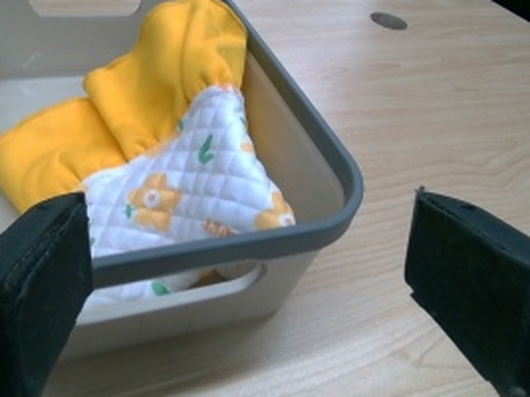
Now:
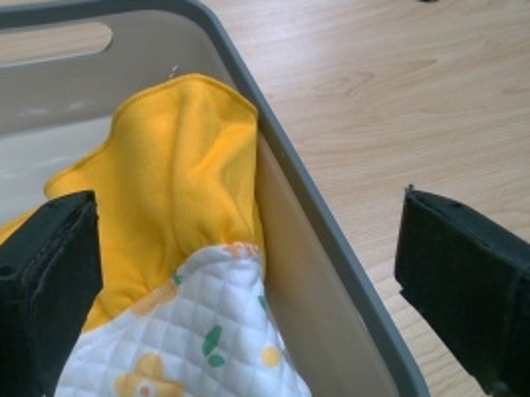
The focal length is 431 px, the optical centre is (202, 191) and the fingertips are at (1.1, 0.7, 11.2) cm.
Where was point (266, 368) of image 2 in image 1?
[244, 152]
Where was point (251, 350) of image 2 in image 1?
[233, 142]
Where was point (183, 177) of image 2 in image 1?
[192, 46]
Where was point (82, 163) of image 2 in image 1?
[113, 65]
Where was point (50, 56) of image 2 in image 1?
[92, 16]
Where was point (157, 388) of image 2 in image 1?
[161, 194]
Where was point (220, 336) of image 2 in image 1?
[211, 142]
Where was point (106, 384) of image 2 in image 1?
[121, 198]
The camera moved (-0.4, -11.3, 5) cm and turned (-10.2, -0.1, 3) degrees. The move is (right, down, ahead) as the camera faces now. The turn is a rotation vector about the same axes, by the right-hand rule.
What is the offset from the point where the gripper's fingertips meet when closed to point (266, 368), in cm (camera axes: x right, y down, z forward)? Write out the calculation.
In image 1: (244, 152)
Lens distortion: small
With the camera's turn undone = (244, 152) rotated by (10.2, 0.1, -3) degrees = (242, 70)
Shift in y = 70 - 368 = -298 px
Pixels from centre = 70 - 191 = -121 px
Depth = (focal length * move down - pixels from centre * move ahead) / shift = (431 * (-11.3) - (-121) * 5) / (-298) = (-4870.3 - (-605)) / (-298) = -4265.3 / (-298) = 14.3 cm
Right of the camera = (x - centre x) * depth / focal length = (266 - 202) * 14.3 / 431 = 2.1 cm
Down from the camera = (y - centre y) * depth / focal length = (368 - 191) * 14.3 / 431 = 5.9 cm
Offset = (right, down, depth) - fingertips = (2.1, 5.9, 14.3) - (1.1, 0.7, 11.2) = (1.0, 5.2, 3.1) cm
Between the fingers? no
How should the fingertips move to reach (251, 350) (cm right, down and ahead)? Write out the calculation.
In image 1: (233, 142)
Lens distortion: small
With the camera's turn undone = (233, 142) rotated by (10.2, 0.1, -3) degrees = (230, 60)
Shift in y = 60 - 350 = -290 px
Pixels from centre = 60 - 191 = -131 px
Depth = (focal length * move down - pixels from centre * move ahead) / shift = (431 * (-11.3) - (-131) * 5) / (-290) = (-4870.3 - (-655)) / (-290) = -4215.3 / (-290) = 14.5 cm
Right of the camera = (x - centre x) * depth / focal length = (251 - 202) * 14.5 / 431 = 1.6 cm
Down from the camera = (y - centre y) * depth / focal length = (350 - 191) * 14.5 / 431 = 5.3 cm
Offset = (right, down, depth) - fingertips = (1.6, 5.3, 14.5) - (1.1, 0.7, 11.2) = (0.5, 4.6, 3.3) cm
Between the fingers? no
